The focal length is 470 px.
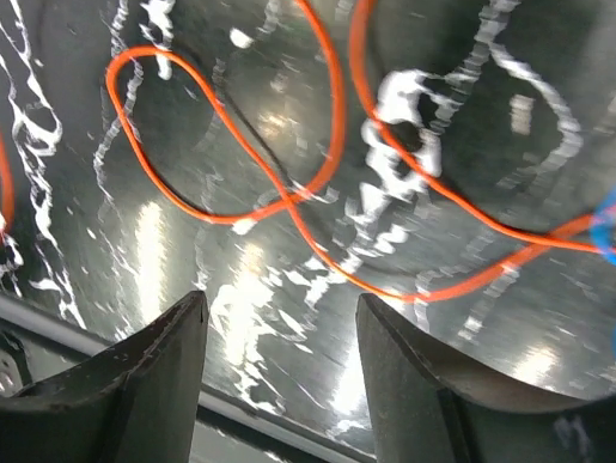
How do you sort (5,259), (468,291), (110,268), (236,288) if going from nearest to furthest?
(468,291) → (236,288) → (110,268) → (5,259)

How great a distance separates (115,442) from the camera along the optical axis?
6.8 centimetres

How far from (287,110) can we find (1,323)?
0.278 metres

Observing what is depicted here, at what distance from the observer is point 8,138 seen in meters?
0.214

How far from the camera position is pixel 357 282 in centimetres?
19.5

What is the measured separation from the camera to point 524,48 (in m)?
0.132

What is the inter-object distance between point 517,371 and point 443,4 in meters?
0.143

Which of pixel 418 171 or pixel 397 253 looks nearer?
pixel 418 171

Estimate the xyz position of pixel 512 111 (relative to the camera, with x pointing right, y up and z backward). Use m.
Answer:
(0.060, 0.035, -0.141)

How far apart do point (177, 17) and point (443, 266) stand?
0.129m

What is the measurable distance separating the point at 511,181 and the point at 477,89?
0.032 metres

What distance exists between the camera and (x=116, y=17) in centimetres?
16.4

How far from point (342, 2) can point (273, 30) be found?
24mm

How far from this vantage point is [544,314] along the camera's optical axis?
0.573 ft

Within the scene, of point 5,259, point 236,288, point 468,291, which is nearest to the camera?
point 468,291

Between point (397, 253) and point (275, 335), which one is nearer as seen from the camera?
point (397, 253)

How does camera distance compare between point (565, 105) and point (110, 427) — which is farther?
point (565, 105)

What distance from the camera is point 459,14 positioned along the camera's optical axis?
0.433 feet

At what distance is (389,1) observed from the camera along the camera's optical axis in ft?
0.445

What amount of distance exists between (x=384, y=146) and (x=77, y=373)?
116 millimetres

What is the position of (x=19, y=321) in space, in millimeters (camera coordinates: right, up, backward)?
(-201, -62, -314)

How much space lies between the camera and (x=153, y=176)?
19.8cm

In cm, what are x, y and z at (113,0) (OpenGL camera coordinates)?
(-6.8, 8.0, -16.1)
